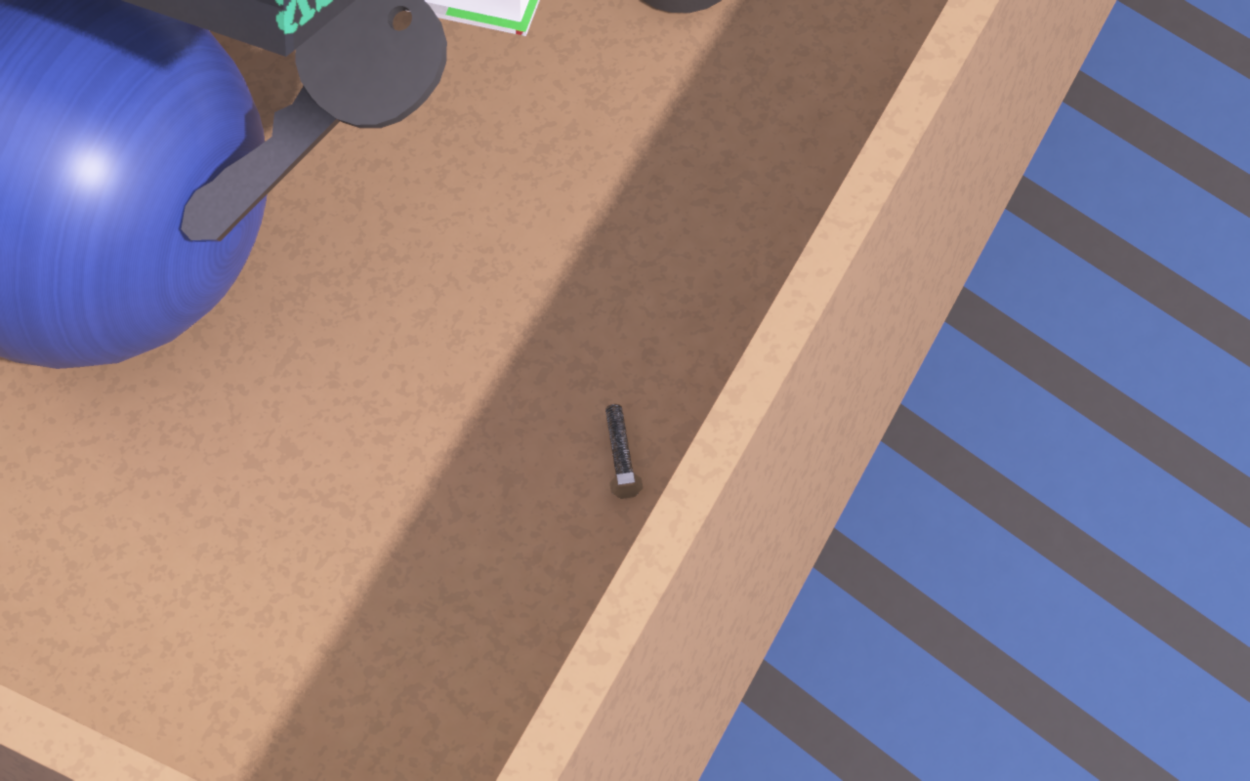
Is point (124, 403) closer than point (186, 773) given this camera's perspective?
No

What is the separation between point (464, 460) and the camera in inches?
17.03

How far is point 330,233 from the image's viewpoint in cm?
45.9

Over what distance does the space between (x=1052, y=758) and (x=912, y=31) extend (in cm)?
14.7

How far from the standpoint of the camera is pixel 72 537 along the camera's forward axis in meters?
0.43

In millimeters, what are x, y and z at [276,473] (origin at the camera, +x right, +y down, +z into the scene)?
(-59, 14, 433)

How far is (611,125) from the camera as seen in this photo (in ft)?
1.54

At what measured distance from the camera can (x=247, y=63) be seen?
48.1 centimetres

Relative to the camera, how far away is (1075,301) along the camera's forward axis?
0.45m

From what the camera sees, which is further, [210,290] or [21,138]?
[210,290]

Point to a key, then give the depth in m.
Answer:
[337,87], 0.401 m

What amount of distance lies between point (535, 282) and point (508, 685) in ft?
0.26

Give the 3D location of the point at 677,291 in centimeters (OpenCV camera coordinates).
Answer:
(0.9, -1.7, 44.9)

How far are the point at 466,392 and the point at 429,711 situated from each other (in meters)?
0.06

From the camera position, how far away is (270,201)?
464mm

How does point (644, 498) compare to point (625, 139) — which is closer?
point (644, 498)

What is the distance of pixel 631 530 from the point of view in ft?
1.39

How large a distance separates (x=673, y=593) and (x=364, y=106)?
0.10 metres
